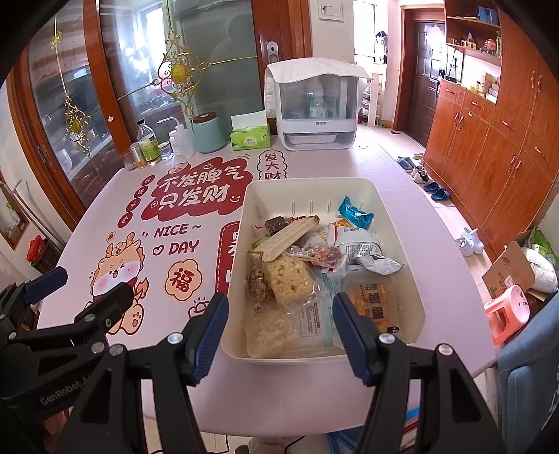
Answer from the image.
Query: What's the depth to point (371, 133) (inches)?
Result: ~97.2 inches.
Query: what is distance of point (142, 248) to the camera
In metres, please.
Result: ~0.423 metres.
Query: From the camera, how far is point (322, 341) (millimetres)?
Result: ~253 millimetres.
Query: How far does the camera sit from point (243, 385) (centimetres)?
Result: ~24.6 centimetres.
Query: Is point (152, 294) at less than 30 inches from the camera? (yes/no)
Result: Yes.
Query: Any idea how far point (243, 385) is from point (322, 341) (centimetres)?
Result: ~12.8 centimetres.
